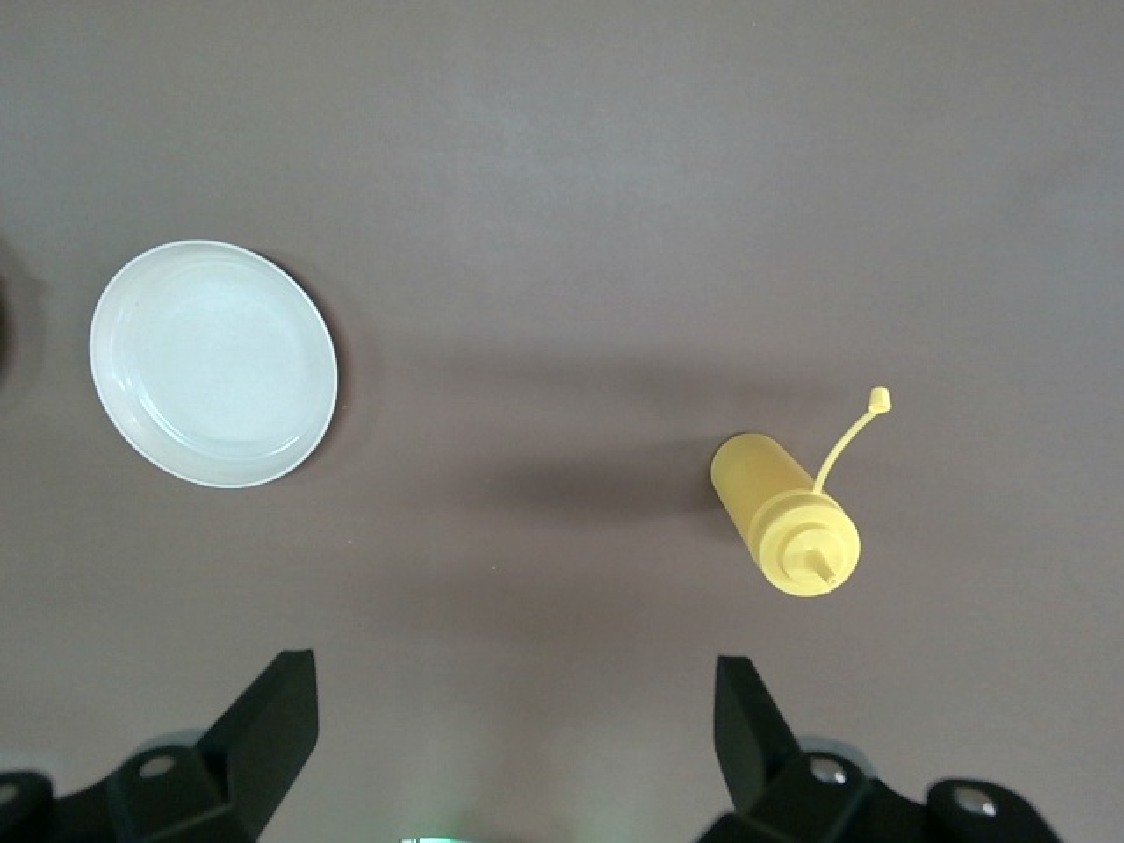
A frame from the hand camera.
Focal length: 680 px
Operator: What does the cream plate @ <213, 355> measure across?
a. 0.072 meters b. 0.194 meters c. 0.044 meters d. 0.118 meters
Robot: b. 0.194 meters
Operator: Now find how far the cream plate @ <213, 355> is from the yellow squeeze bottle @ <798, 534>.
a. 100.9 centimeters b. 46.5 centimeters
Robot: b. 46.5 centimeters
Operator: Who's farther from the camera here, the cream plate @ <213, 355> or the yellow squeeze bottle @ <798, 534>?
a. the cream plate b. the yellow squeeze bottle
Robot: a. the cream plate
